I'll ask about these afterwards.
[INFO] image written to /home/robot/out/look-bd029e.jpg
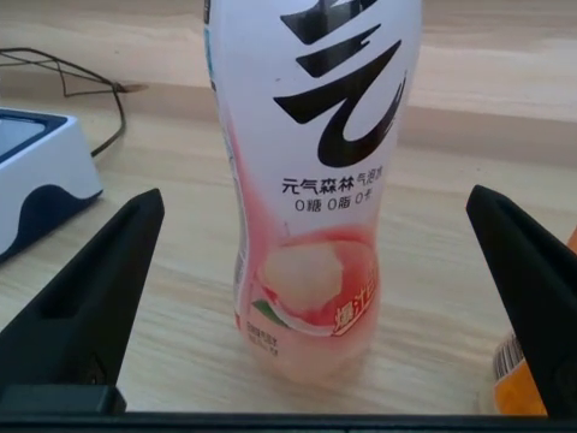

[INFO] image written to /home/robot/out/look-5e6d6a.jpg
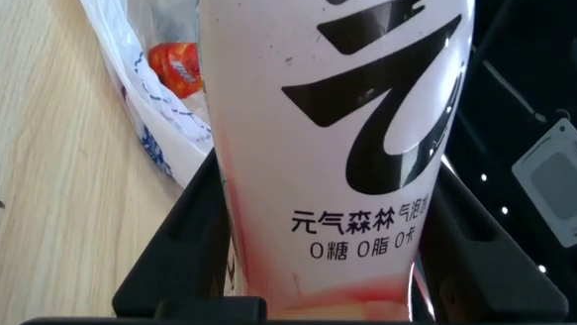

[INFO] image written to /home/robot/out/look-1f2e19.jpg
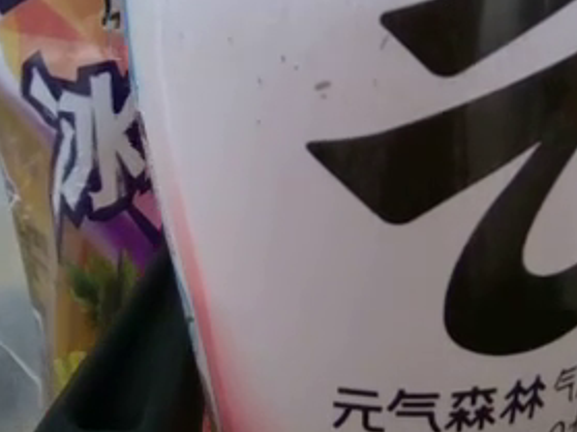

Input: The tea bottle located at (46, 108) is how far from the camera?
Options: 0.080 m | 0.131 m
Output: 0.131 m
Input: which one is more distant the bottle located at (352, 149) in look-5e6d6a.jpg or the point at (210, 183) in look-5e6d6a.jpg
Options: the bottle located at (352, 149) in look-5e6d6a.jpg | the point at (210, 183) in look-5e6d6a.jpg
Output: the point at (210, 183) in look-5e6d6a.jpg
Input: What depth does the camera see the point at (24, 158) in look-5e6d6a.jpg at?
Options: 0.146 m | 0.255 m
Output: 0.146 m
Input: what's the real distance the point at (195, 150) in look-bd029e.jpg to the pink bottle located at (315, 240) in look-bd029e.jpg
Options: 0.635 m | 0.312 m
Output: 0.312 m
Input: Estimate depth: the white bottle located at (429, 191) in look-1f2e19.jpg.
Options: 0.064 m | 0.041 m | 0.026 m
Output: 0.064 m
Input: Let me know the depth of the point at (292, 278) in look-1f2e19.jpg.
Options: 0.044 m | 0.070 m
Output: 0.070 m
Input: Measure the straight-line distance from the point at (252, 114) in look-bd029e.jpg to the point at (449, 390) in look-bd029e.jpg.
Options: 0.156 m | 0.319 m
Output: 0.156 m
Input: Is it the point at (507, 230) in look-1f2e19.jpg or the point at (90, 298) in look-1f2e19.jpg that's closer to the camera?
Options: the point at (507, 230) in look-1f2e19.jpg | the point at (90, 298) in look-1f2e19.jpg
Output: the point at (507, 230) in look-1f2e19.jpg
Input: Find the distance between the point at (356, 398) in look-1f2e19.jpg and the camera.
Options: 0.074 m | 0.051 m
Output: 0.074 m
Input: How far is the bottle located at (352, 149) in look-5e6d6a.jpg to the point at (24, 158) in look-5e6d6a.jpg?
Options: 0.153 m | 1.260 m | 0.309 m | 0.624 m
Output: 0.153 m
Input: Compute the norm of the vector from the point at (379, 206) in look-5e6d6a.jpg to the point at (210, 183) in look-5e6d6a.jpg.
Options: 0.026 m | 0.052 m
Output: 0.052 m
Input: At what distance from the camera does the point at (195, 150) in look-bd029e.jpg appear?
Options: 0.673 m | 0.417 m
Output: 0.417 m
